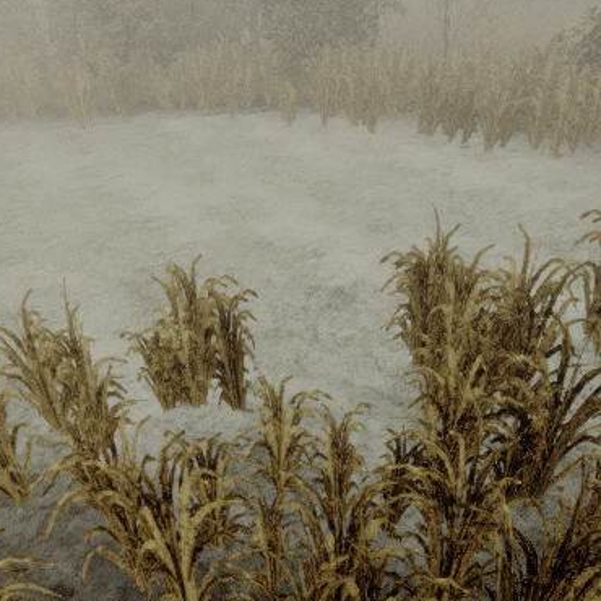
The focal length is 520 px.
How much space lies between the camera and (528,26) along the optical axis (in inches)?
1298

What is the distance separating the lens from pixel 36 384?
208 inches

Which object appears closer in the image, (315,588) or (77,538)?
(315,588)

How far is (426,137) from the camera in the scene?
15784mm

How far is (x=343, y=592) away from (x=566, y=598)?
4.57ft

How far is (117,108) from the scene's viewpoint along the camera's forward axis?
19393 millimetres

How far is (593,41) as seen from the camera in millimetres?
16598

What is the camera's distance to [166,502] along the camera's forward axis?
10.5 ft

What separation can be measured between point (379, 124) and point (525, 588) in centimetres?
1579

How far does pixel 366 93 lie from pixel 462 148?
305 cm

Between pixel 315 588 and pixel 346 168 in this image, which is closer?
pixel 315 588

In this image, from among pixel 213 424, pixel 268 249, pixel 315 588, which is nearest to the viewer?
pixel 315 588

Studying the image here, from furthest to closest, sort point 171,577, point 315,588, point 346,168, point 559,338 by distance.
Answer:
point 346,168, point 559,338, point 171,577, point 315,588

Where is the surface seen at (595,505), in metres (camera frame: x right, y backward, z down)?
(2.45, -4.31, 1.74)

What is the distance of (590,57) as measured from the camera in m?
16.5

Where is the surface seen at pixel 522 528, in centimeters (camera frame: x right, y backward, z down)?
(206, -473, 215)

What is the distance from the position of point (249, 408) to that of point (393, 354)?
86.1 inches

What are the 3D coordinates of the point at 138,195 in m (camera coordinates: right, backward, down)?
(-3.97, -12.90, -2.45)

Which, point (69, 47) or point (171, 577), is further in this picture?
point (69, 47)

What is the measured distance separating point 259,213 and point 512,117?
7.09 metres

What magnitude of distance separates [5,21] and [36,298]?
839 inches

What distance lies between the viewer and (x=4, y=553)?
444cm

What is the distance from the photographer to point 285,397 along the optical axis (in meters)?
6.43
